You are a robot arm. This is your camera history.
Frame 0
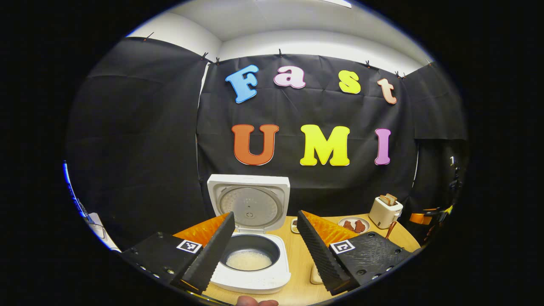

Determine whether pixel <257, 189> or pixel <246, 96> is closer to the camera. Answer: Pixel <257, 189>.
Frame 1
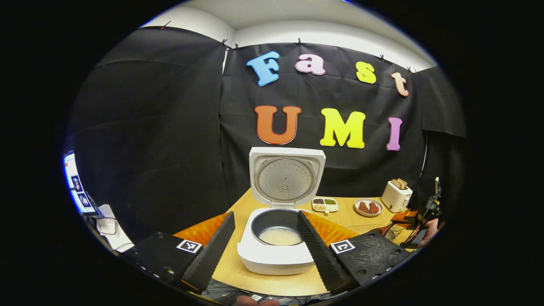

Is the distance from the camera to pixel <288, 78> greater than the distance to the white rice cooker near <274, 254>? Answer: Yep.
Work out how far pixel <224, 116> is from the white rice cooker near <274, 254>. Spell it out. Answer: Ninety-five centimetres.
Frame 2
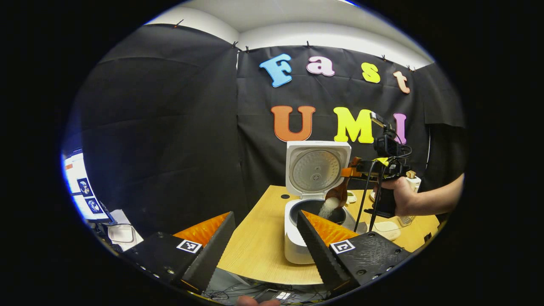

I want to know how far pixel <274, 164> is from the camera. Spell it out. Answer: Ninety-eight centimetres.
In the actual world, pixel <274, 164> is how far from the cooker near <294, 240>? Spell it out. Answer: Seventy-four centimetres.
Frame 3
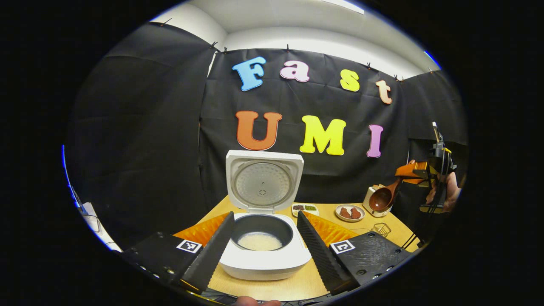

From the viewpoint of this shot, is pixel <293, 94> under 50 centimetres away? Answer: Nope.
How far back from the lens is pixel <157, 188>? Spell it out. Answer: Fifty-six centimetres.
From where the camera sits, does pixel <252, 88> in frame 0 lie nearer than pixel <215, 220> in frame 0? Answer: Nope.
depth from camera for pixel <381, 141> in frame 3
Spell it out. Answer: Seventy-nine centimetres.
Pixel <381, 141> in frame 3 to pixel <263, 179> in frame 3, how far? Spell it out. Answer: Ninety-seven centimetres.
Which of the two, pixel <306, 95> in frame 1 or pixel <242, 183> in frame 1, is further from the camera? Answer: Pixel <242, 183> in frame 1.
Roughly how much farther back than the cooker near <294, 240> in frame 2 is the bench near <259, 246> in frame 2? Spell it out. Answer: Ten centimetres.
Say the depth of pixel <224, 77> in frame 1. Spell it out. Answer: Eighty-five centimetres.
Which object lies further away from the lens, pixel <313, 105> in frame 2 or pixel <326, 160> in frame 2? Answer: Pixel <313, 105> in frame 2.
